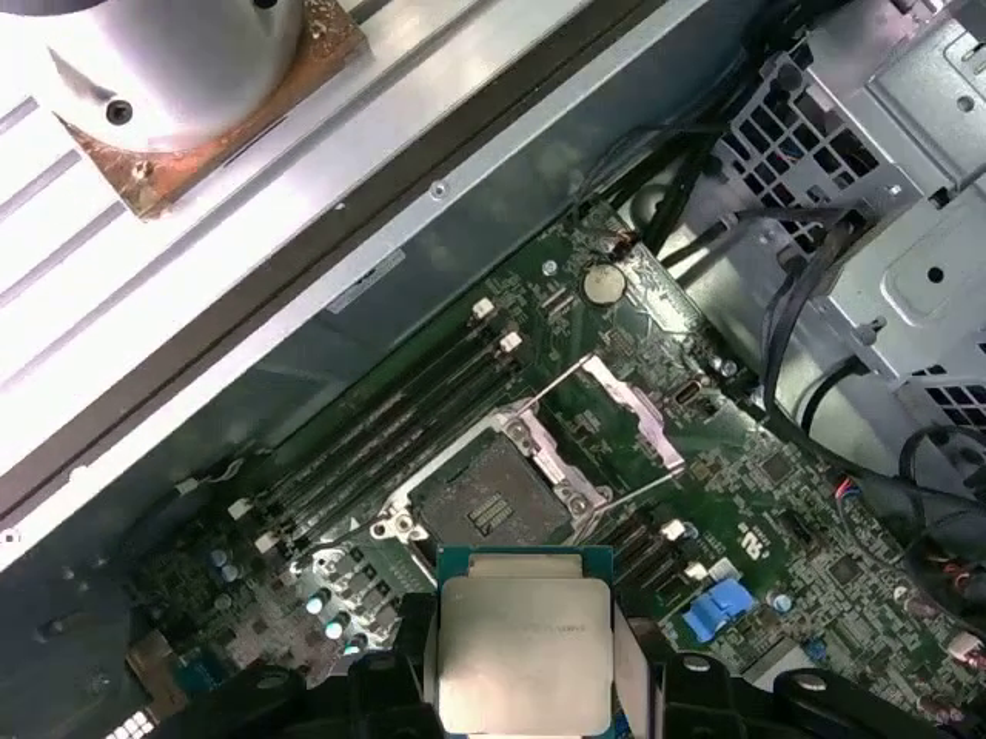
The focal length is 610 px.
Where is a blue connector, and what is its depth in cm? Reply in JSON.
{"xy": [727, 599], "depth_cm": 30.0}
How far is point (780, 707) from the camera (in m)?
0.107
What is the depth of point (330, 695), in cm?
10.7
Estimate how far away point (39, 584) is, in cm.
20.9
